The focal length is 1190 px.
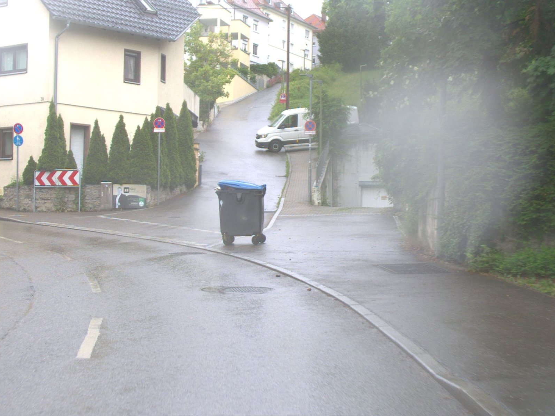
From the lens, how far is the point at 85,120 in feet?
148

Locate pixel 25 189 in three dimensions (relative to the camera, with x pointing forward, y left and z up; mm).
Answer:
(43861, 9350, 686)

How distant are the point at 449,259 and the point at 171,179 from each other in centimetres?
2289

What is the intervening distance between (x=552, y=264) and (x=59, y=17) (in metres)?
30.3

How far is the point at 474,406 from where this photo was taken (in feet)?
26.8

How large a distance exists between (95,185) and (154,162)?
2.28m

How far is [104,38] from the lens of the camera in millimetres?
45969

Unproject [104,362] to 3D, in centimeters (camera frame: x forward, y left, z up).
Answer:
(1030, 151, -133)

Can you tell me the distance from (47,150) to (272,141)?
23.7m

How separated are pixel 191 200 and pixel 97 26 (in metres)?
8.01

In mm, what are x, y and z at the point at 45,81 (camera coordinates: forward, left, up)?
(44711, 8739, 4739)

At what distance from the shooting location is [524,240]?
18.9 m

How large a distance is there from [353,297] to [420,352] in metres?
4.54

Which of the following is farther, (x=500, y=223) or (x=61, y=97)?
(x=61, y=97)

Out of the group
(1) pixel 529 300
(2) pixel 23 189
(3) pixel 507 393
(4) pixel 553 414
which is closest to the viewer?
(4) pixel 553 414

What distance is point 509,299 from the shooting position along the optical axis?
15.0 m

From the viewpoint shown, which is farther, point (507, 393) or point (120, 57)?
point (120, 57)

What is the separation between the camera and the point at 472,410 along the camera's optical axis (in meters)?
8.18

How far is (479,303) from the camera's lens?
15.0 meters

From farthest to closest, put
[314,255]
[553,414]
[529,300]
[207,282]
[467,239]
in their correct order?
[314,255]
[467,239]
[207,282]
[529,300]
[553,414]

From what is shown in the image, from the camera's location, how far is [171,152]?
142 feet

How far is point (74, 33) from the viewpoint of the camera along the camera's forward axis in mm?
44700

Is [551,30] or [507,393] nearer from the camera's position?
[507,393]
